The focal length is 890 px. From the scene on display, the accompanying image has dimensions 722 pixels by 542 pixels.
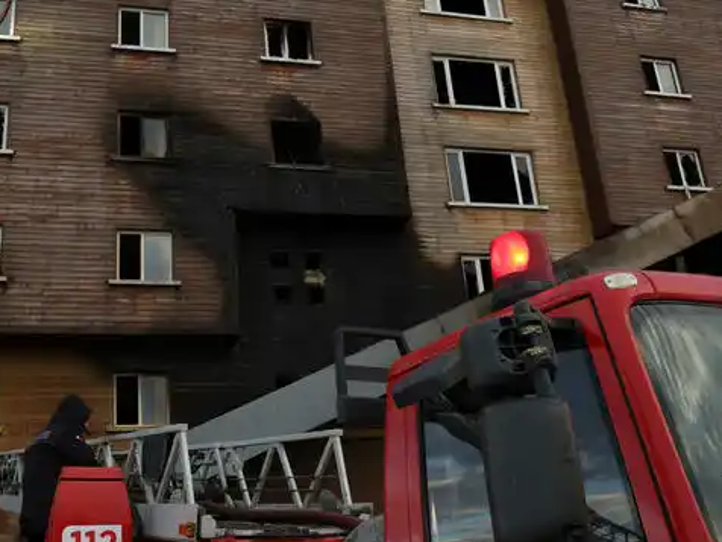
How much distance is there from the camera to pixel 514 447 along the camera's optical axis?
2617 mm

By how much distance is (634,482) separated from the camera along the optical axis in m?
2.89

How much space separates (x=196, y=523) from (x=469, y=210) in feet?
56.3

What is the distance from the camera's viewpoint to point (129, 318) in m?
19.2

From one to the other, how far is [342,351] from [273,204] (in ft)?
55.2

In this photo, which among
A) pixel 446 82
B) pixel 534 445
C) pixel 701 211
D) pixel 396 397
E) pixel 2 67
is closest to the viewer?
pixel 534 445

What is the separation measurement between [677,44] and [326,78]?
1126 cm

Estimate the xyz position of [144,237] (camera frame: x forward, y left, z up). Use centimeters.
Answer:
(2002, 487, 77)

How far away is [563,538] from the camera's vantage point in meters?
2.59

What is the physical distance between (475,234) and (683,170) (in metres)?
6.71

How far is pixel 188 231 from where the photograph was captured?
20.2 metres

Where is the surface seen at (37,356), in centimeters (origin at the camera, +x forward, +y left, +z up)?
(1894, 685, -178)

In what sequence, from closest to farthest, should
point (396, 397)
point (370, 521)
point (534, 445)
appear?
point (534, 445) → point (396, 397) → point (370, 521)

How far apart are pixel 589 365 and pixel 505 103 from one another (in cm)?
2253

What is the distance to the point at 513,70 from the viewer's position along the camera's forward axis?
2531 cm

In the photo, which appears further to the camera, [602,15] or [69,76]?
[602,15]

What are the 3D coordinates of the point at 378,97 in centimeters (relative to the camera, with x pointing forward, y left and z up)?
(2279, -46, 449)

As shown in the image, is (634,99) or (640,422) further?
(634,99)

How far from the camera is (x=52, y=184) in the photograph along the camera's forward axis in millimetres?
19700

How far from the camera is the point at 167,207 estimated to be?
66.6 ft

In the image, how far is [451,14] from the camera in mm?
25552

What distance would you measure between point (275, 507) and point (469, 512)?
15.9ft
